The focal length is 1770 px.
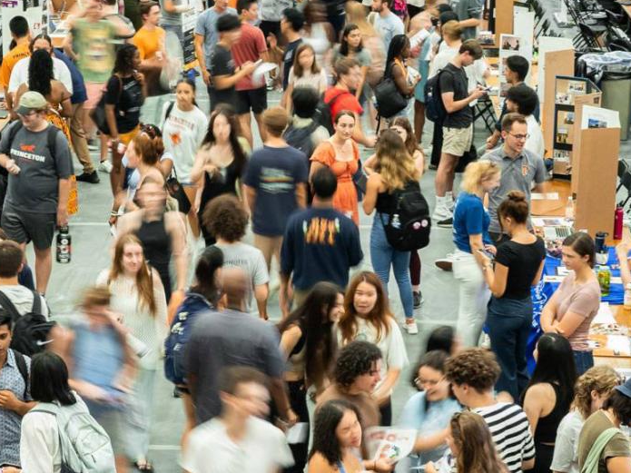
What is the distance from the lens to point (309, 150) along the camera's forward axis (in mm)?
10971

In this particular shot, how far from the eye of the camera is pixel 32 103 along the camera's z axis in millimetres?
10364

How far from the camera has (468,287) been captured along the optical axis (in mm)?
9397

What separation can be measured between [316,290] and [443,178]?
5.02 m

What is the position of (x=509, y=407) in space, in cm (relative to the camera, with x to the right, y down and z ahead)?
(80, 70, 726)

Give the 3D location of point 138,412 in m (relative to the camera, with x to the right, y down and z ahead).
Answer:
(-0.91, 0.90, 9.05)

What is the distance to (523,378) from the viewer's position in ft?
30.4

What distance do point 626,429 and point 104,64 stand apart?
6.18 metres

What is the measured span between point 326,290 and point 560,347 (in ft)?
3.64

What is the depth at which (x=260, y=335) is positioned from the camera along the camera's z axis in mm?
7871

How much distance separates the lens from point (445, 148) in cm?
1301

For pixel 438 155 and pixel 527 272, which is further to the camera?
pixel 438 155

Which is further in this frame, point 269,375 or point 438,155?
point 438,155

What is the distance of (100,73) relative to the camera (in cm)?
1340

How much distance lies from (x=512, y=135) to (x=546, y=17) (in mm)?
10453

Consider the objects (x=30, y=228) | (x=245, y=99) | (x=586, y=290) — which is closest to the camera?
(x=586, y=290)

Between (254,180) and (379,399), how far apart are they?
232 centimetres

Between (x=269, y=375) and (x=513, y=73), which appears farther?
(x=513, y=73)

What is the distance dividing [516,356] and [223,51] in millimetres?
4431

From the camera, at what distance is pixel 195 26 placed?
49.4 ft

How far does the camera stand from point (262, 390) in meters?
6.78

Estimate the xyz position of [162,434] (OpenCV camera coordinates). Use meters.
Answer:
(-0.86, 1.11, 9.87)

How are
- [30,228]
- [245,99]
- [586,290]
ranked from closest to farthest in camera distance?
[586,290], [30,228], [245,99]
